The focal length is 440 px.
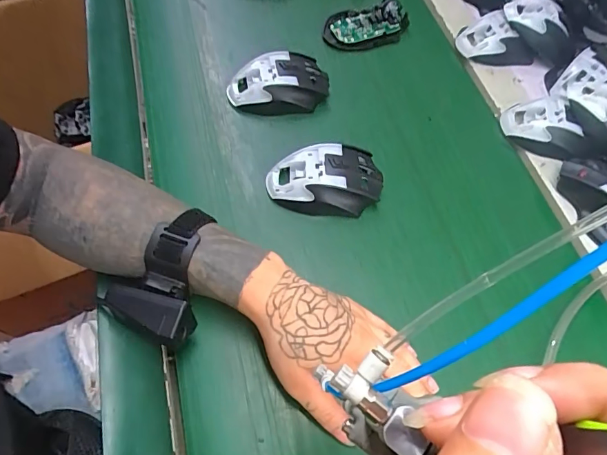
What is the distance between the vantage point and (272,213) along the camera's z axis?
0.444 meters

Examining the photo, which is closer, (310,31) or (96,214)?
(96,214)

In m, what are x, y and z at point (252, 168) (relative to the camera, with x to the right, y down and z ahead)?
(-0.054, -0.063, 0.466)

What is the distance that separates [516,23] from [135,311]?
0.553 m

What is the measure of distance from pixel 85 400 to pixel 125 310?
185mm

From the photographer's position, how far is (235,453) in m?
0.331

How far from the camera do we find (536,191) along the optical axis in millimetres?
477

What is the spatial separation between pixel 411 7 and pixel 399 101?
17.8cm

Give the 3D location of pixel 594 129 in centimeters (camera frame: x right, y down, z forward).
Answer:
(32.0, -10.8, 48.0)

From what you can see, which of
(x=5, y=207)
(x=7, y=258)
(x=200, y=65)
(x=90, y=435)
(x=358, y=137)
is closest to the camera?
(x=5, y=207)

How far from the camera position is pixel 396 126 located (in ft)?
1.621

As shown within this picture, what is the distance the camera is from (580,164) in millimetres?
456

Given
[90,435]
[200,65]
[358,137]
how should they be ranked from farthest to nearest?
[200,65] → [358,137] → [90,435]

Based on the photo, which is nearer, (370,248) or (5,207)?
(5,207)

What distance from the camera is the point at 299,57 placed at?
50.8 cm

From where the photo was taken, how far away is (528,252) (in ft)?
0.471

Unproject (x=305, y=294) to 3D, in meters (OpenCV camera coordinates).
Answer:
(0.001, 0.053, 0.342)

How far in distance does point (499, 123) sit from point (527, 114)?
0.030m

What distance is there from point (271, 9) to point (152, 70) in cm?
21.2

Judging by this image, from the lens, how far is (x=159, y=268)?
0.341 m

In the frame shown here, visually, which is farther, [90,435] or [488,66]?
[488,66]

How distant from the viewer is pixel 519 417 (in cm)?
8.2

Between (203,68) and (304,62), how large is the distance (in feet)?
0.421
